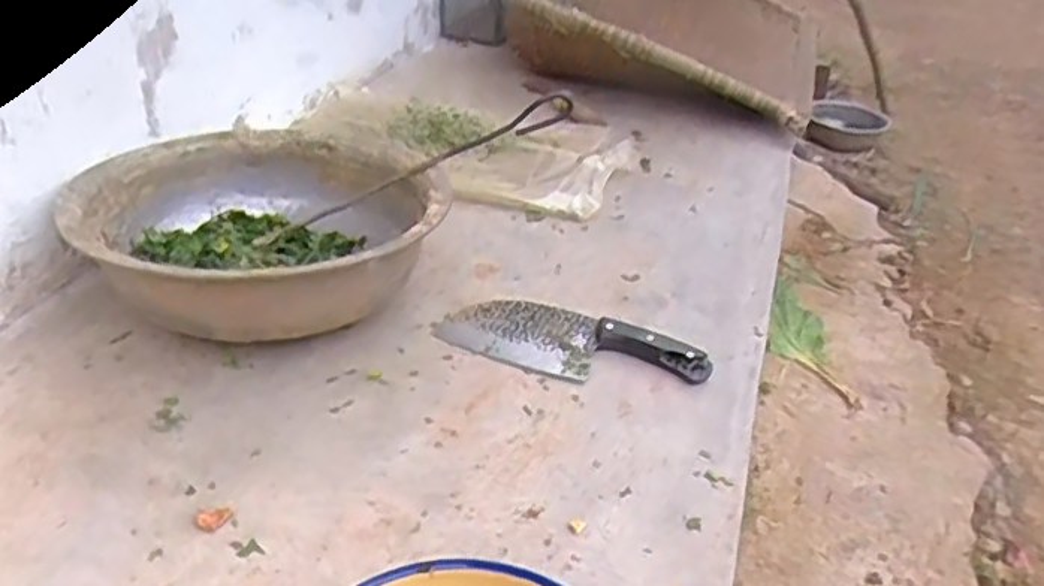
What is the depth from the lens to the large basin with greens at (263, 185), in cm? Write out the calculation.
Edge pixels: (53, 220), (452, 203)
Actual size across the line of sight ≈ 37.7 cm
Size in pixels = √((452 − 53)² + (220 − 203)²) = 399 px
Focal length ≈ 850 px
Depth = focal length × actual size / size in pixels = 850 × 37.7 / 399 = 80.3 cm
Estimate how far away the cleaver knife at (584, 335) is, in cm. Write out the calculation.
Edge pixels: (443, 318), (711, 375)
Actual size across the line of sight ≈ 25.3 cm
Size in pixels = √((711 − 443)² + (375 − 318)²) = 274 px
Depth = focal length × actual size / size in pixels = 850 × 25.3 / 274 = 78.5 cm
